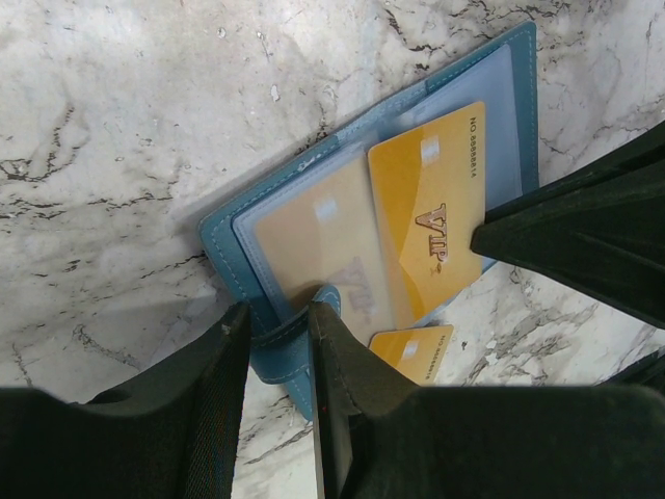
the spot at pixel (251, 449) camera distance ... 18cm
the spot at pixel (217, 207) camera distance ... 14cm
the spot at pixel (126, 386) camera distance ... 8cm
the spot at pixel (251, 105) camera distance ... 14cm
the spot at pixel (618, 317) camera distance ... 35cm
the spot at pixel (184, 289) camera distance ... 14cm
